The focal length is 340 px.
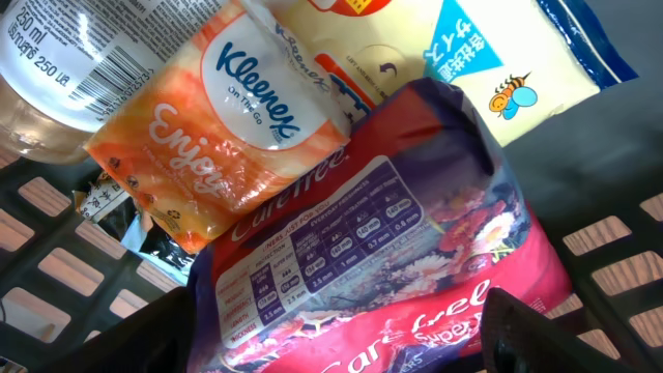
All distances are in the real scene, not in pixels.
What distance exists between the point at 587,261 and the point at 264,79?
0.556 ft

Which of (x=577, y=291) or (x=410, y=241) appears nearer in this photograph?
(x=410, y=241)

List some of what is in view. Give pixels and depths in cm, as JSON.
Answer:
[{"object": "orange soft tissue pack", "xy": [224, 135], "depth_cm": 9.9}, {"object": "bag", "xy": [445, 52], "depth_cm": 11.8}, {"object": "purple-and-red plastic pack", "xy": [383, 258], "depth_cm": 9.0}, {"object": "Carefree pack", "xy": [362, 249], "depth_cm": 9.1}, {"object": "bottle", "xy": [62, 62], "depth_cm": 10.8}]

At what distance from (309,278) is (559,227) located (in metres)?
0.152

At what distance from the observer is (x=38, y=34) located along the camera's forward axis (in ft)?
0.343

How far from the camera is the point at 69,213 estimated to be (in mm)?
165

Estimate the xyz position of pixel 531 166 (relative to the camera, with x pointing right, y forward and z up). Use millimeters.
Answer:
(104, 174, 11)

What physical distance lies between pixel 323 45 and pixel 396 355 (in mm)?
119

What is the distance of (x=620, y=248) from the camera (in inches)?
6.11

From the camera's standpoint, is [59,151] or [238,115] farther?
[59,151]

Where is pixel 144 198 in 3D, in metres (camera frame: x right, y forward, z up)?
(-0.064, 0.113, -0.004)

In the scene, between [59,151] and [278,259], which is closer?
[278,259]

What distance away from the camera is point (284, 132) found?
97 millimetres

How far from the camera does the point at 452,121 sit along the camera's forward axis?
0.098 m

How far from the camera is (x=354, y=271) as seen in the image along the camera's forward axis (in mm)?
92

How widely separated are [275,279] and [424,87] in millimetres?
77

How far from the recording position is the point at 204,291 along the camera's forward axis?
0.117m

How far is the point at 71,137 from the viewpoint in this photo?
124 mm
